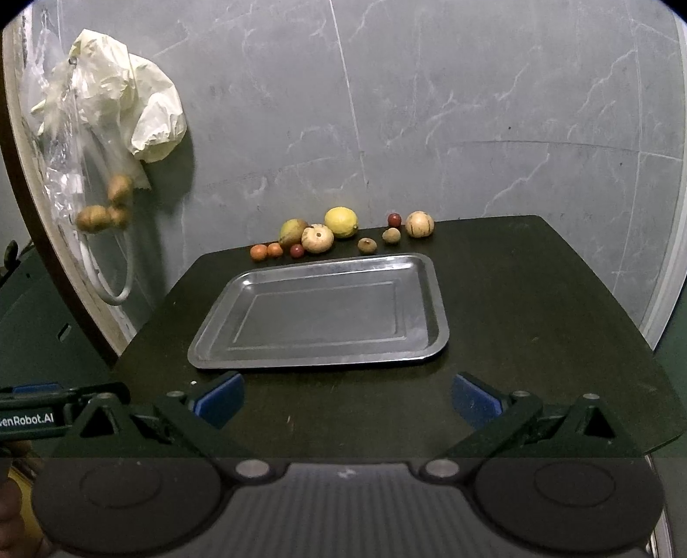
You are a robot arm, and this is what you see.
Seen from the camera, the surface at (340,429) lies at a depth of 10.4 in.
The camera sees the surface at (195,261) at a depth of 24.8 in.
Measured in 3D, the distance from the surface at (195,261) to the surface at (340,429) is 20.1 in.
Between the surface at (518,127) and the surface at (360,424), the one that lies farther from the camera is the surface at (518,127).
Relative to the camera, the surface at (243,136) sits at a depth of 20.4 in.
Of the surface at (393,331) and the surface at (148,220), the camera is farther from the surface at (148,220).
